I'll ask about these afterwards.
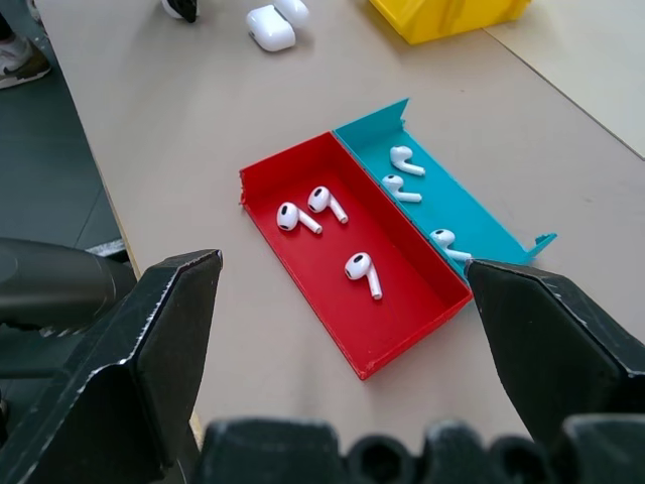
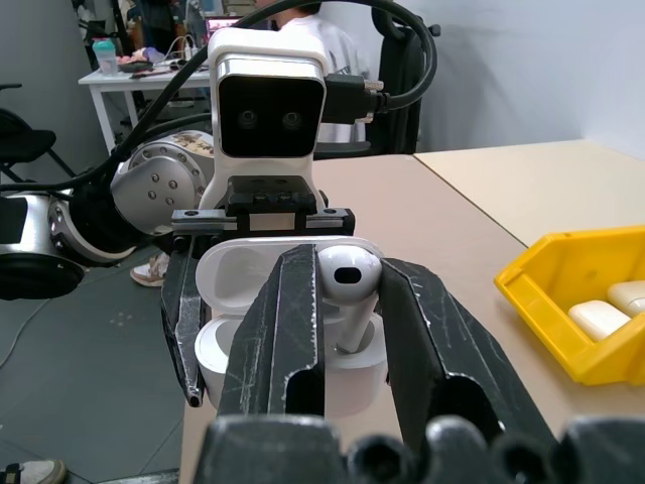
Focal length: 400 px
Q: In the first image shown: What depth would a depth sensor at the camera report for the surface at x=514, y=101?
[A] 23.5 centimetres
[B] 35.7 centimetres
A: B
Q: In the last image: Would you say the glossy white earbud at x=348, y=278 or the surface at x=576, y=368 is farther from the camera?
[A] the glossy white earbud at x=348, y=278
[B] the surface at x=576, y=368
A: B
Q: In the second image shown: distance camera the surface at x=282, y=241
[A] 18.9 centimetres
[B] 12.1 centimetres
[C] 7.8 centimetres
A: B
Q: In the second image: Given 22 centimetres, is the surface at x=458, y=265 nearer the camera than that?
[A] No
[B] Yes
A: A
